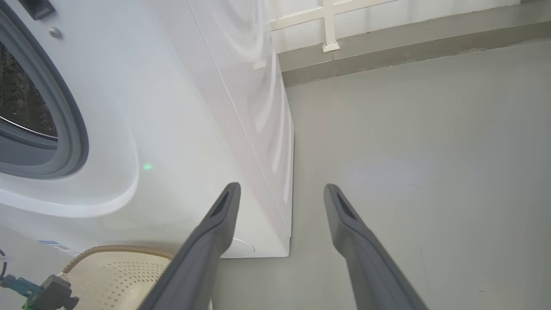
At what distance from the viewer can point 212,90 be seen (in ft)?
0.564

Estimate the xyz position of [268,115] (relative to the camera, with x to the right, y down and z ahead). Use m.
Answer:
(-0.013, -0.063, 0.341)

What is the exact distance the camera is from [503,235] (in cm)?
31.3

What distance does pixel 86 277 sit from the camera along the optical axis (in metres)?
0.374

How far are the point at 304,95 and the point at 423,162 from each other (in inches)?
16.28

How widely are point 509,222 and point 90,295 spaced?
29.35 inches

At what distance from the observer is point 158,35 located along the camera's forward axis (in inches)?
4.90

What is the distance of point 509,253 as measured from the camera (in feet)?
0.971

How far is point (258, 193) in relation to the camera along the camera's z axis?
251 mm

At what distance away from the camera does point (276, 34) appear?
78.9 centimetres

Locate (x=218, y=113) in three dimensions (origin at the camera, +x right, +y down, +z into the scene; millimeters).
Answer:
(-49, -34, 178)

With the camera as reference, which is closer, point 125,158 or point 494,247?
point 125,158

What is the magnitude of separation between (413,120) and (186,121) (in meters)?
0.547

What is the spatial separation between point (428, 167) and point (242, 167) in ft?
1.323

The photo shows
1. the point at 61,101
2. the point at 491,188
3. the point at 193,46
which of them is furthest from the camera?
the point at 491,188

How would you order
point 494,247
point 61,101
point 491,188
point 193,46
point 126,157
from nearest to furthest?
point 193,46 < point 61,101 < point 126,157 < point 494,247 < point 491,188

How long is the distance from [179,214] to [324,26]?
0.764 metres

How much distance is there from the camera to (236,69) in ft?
0.751

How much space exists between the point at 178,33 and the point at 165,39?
14 mm

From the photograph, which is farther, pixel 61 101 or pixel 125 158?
pixel 125 158

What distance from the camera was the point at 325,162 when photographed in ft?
1.695

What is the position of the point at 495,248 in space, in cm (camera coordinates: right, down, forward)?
(32.9, 14.2, 30.5)

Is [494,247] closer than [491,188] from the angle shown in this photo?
Yes
